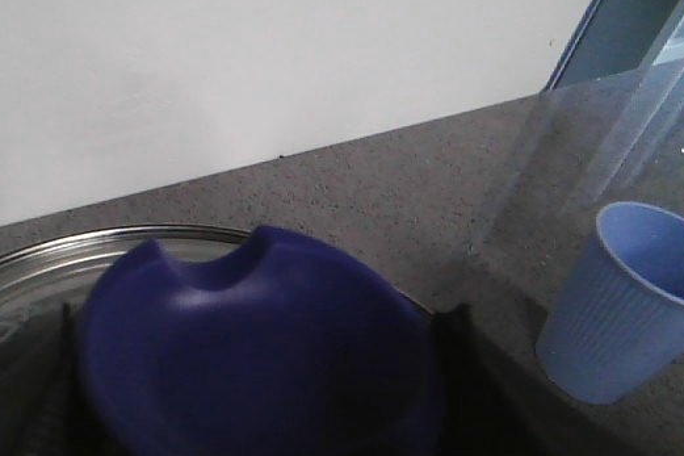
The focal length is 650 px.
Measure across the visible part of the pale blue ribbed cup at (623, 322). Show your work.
Physical size ≈ 12.2 cm
Edge pixels: (590, 401), (671, 213)
Size in pixels = √((671 − 590)² + (401 − 213)²) = 205 px
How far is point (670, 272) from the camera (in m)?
0.38
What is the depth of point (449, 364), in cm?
11.2
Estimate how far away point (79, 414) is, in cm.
10.3
